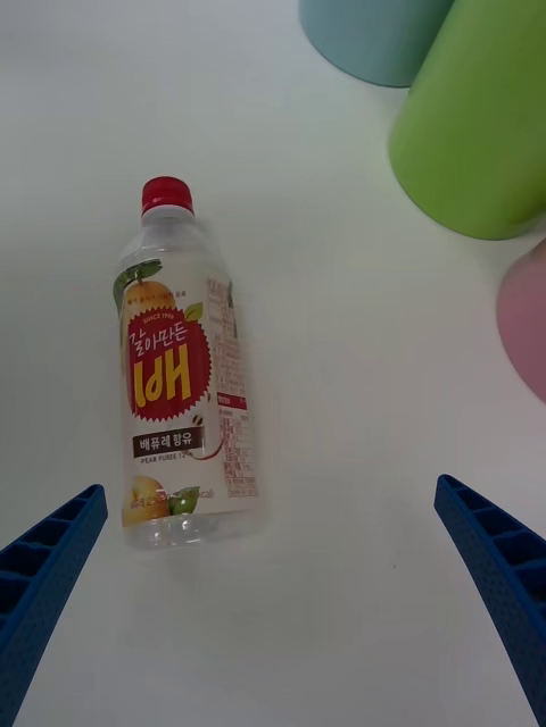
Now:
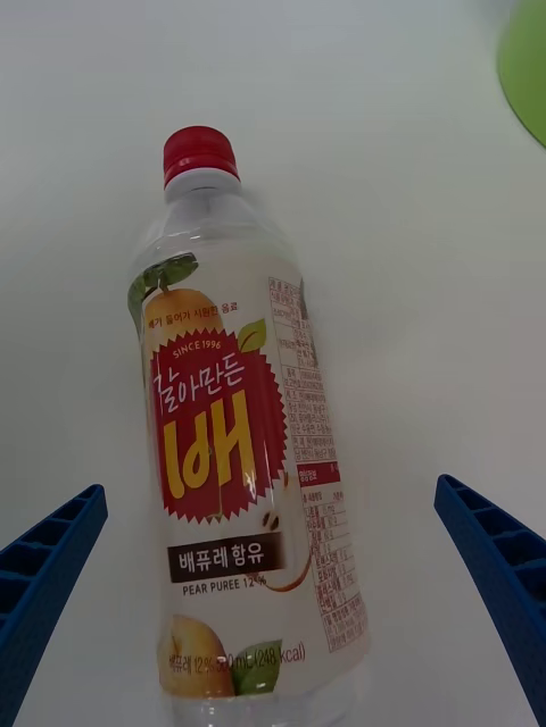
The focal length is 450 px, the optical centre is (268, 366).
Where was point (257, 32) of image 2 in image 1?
[215, 106]
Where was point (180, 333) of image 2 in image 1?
[148, 308]
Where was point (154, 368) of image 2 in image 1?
[130, 329]
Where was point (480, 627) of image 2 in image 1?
[343, 525]
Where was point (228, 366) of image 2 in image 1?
[177, 329]
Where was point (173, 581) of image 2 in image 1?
[135, 456]
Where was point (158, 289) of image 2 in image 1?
[135, 280]
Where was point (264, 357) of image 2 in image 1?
[200, 325]
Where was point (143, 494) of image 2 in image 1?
[113, 426]
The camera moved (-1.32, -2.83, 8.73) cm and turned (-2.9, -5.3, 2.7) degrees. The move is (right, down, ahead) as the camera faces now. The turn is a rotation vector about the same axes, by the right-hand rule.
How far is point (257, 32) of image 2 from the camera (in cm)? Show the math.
Match in image 1: (215, 106)
Lens distortion: too large to triangulate
Estimated depth ≈ 26.0 cm
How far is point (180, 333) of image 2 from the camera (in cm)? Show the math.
Match in image 1: (148, 308)
Lens distortion: small
With the camera's turn undone = (148, 308) rotated by (2.9, 5.3, -2.7) degrees = (188, 291)
Parallax in y = 291 − 333 = -42 px
Pixels from centre = 291 − 366 = -75 px
Depth = (focal length × move down − pixels from centre × move ahead) / parallax = (450 × (-2.83) − (-75) × 8.73) / (-42) = (-1273.5 − (-654.75)) / (-42) = -618.75 / (-42) = 14.7 cm
